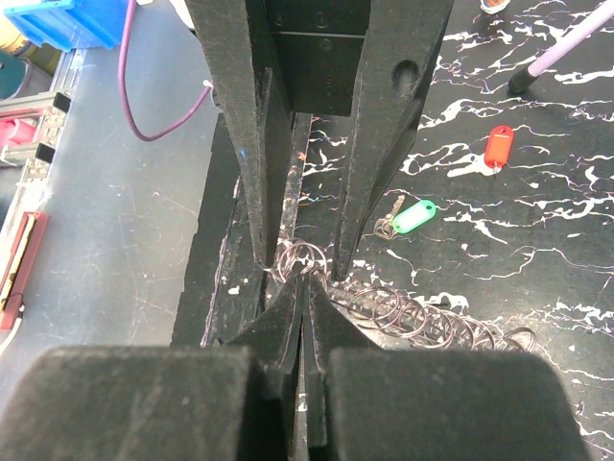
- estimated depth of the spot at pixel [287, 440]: 6.6 cm
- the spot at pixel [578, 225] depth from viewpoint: 34.9 cm
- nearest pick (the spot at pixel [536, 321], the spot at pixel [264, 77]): The spot at pixel [264, 77]
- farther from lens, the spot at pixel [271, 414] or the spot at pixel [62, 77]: The spot at pixel [62, 77]
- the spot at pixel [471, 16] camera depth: 44.7 cm
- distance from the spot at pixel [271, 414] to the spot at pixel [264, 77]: 10.5 cm
